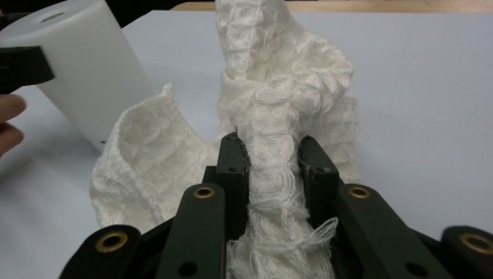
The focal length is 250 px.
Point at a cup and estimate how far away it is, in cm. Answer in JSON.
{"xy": [80, 64], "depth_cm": 20.4}
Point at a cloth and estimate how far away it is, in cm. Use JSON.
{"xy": [291, 74], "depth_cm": 11.3}
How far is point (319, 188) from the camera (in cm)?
7.7
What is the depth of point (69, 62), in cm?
19.9
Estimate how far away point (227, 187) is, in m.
0.08
